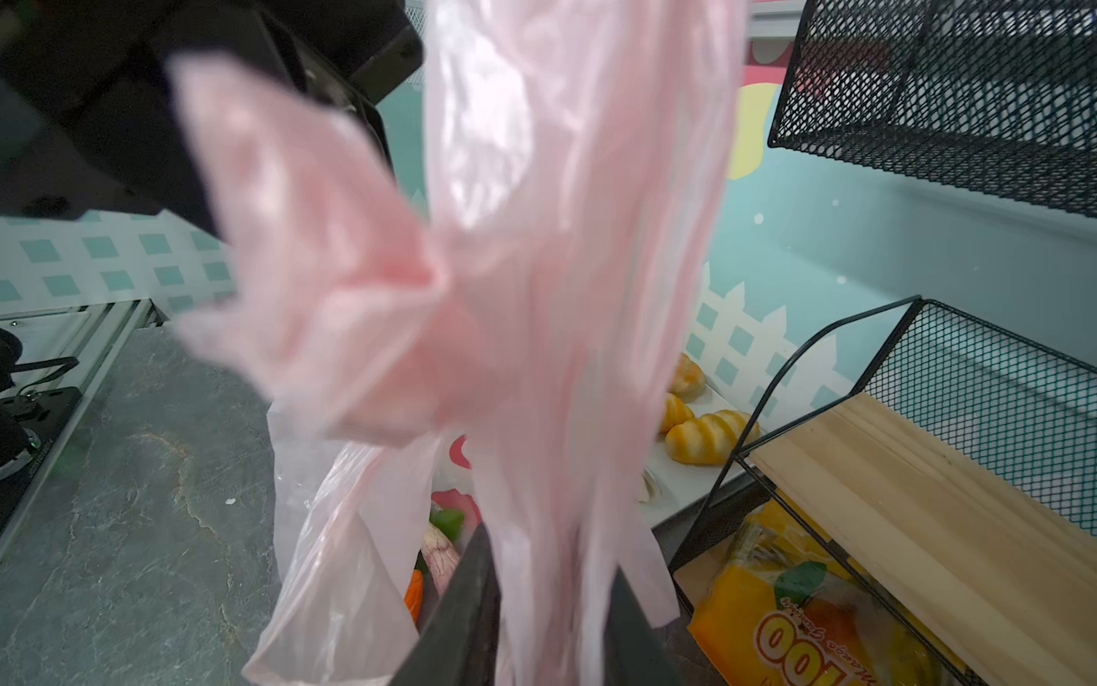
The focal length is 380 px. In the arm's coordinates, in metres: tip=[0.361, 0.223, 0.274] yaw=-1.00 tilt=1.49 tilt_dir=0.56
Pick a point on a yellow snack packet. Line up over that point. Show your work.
Yellow snack packet: pixel (820, 628)
Going straight down, the gripper lands: below the picture
Offset right in the picture ≈ 0.208 m
Offset up in the picture ≈ 0.063 m
Picture right, in the arm's axes = (cos(yaw), sin(yaw)) = (cos(-1.00), sin(-1.00)) = (0.540, -0.841)
Picture up, in the arm's axes = (-sin(yaw), cos(yaw)) = (0.841, 0.540)
Move = offset right × picture right + offset up × picture up = 0.208 × (0.540, -0.841) + 0.063 × (0.841, 0.540) = (0.165, -0.141) m
New position = tip + move = (0.361, 0.223) + (0.165, -0.141) = (0.526, 0.082) m
Distance to move = √(0.165² + (-0.141)²) = 0.217 m
Lined up before the move (within 0.02 m)? 0.217 ≥ 0.02, so no
